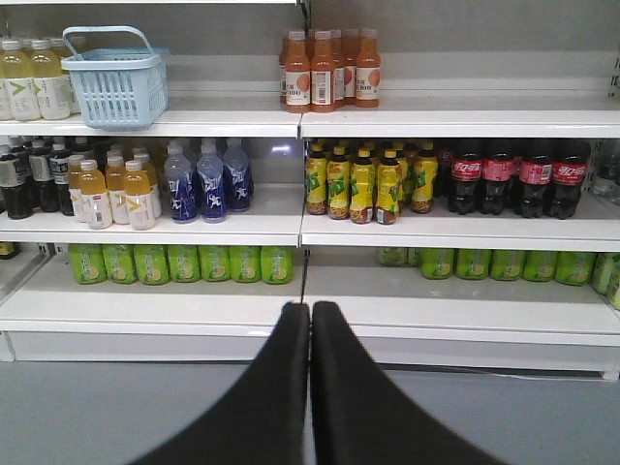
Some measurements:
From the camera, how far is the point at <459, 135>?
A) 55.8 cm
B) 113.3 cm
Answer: B)
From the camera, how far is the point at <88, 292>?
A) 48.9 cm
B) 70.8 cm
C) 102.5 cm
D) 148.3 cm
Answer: D)
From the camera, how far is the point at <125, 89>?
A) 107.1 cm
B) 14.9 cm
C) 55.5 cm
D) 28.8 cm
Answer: A)
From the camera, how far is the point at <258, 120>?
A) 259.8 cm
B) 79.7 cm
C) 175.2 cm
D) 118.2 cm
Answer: D)
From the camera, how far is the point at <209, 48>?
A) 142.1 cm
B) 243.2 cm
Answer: A)
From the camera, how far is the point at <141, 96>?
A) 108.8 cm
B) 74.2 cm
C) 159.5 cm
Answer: A)
